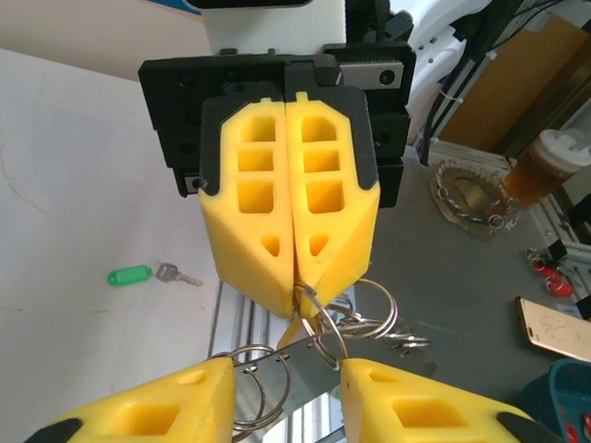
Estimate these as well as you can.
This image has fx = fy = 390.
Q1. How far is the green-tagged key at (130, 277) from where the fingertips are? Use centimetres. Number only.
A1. 38.0

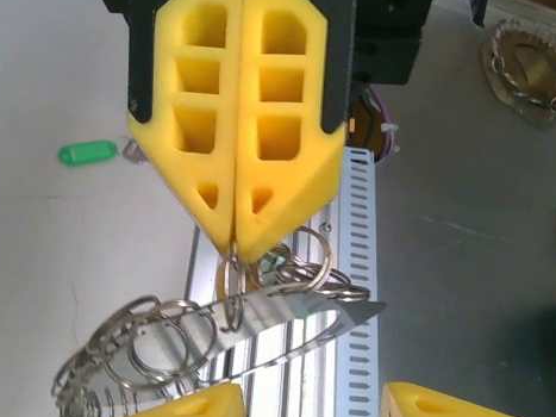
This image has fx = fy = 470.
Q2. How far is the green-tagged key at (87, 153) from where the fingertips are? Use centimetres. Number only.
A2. 38.0

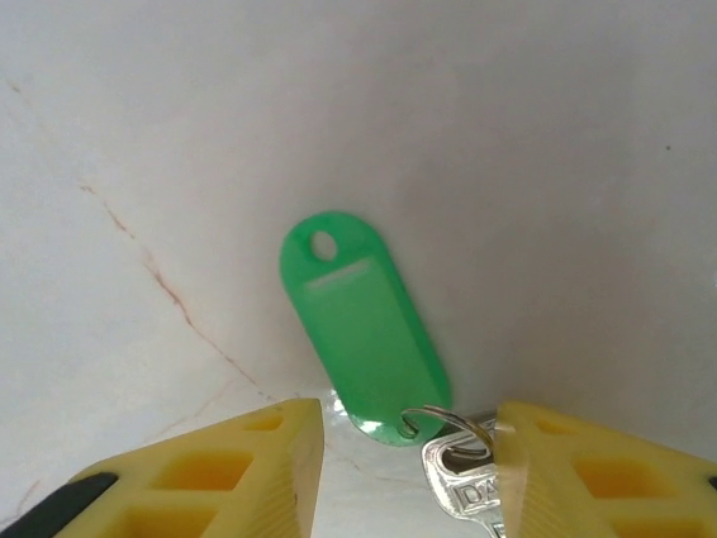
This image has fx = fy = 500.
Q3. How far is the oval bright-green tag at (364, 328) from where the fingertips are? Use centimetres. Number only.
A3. 2.1

